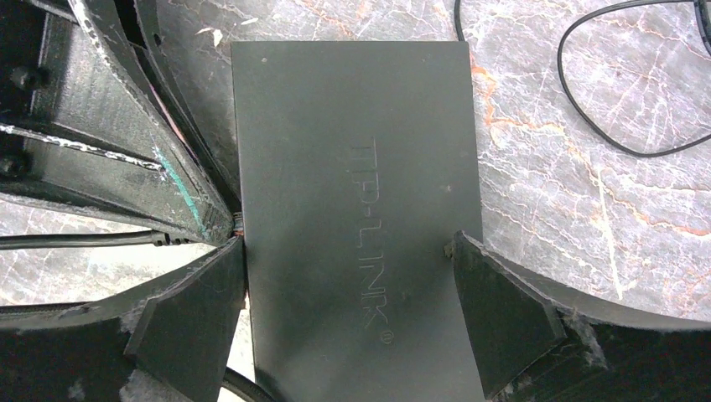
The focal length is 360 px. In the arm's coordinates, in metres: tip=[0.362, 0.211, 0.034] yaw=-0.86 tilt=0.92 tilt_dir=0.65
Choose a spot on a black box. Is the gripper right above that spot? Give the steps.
Black box: at (359, 172)
Where the gripper would land: (349, 242)
Offset right in the picture ≈ 0.004 m
Offset up in the picture ≈ 0.029 m
Picture right, in the arm's axes = (cos(yaw), sin(yaw)) = (cos(-0.86), sin(-0.86)) = (0.652, -0.758)
Picture up, in the arm's axes = (-sin(yaw), cos(yaw)) = (0.758, 0.652)
Move = offset right × picture right + offset up × picture up = 0.004 × (0.652, -0.758) + 0.029 × (0.758, 0.652) = (0.025, 0.016) m
New position = tip + move = (0.362, 0.211) + (0.025, 0.016) = (0.387, 0.227) m
Distance to move = √(0.025² + 0.016²) = 0.030 m
Lined up (within 0.02 m)? 0.030 ≥ 0.02, so no
